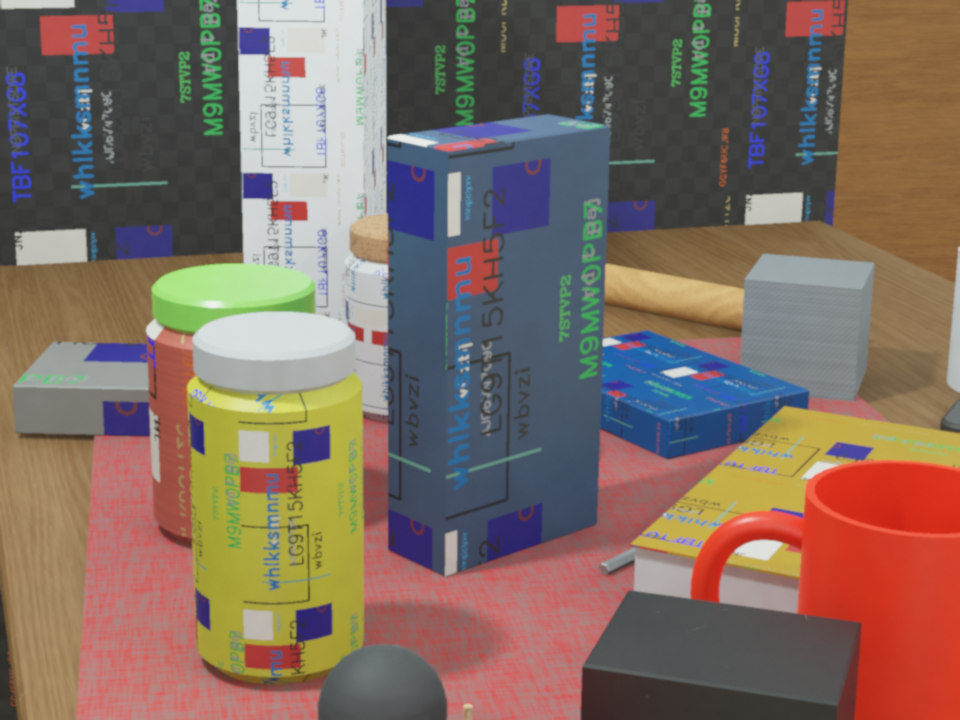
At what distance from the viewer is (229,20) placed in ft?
4.187

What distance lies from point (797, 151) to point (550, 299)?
70.4cm

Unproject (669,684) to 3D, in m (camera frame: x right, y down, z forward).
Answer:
(0.055, 0.094, 0.536)

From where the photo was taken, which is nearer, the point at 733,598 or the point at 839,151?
the point at 733,598

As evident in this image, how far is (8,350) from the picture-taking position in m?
1.084

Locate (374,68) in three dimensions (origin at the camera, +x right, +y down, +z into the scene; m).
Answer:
(-0.060, -0.165, 1.048)

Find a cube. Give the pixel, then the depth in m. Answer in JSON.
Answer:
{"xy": [808, 322], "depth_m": 0.998}

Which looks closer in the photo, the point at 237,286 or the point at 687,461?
the point at 237,286

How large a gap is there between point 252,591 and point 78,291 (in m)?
0.601

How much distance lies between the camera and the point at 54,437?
36.94 inches

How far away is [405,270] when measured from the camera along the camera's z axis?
0.750 meters

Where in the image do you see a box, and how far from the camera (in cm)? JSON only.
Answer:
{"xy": [684, 396], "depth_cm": 93.9}

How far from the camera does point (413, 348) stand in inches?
29.74

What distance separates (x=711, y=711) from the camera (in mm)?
534

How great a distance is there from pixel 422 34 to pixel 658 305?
11.52 inches

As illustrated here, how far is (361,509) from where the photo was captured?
26.62 inches

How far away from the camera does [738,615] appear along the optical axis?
57.7 centimetres

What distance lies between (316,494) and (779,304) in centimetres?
41.9
